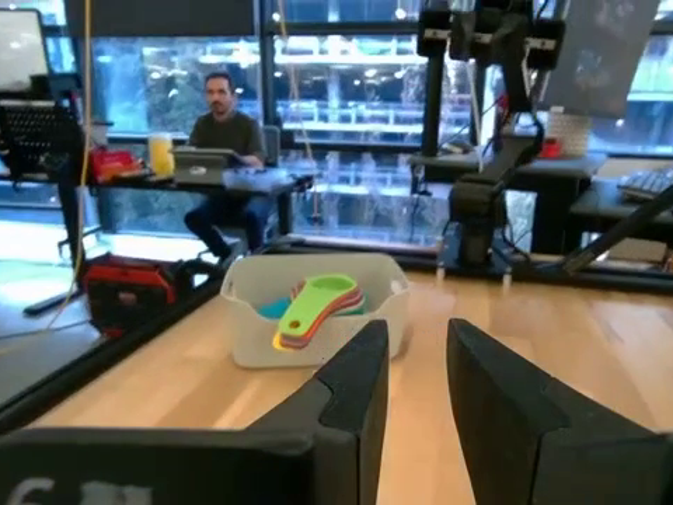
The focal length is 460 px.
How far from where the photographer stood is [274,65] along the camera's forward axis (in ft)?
10.605

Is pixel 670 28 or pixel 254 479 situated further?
pixel 670 28

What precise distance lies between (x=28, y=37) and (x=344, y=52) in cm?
224.0

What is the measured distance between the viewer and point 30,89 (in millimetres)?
2489

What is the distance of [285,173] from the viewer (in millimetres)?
2354

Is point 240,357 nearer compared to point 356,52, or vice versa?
point 240,357

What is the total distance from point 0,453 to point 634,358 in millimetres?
582

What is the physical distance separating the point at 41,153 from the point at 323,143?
1669mm

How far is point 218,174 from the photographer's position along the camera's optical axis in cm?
223.5

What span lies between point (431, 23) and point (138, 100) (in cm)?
351.2

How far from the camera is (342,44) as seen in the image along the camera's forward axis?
308.6 cm

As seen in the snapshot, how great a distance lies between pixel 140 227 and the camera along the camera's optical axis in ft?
12.421

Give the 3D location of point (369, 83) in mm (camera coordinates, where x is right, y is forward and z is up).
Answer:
(230, 3108, 1155)

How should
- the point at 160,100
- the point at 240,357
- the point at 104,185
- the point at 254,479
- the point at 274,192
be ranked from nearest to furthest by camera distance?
the point at 254,479 < the point at 240,357 < the point at 274,192 < the point at 104,185 < the point at 160,100

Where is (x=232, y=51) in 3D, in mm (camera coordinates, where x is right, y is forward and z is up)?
(-744, 3342, 1448)

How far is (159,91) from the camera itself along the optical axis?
3544 millimetres

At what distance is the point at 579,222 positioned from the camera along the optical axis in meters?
0.998
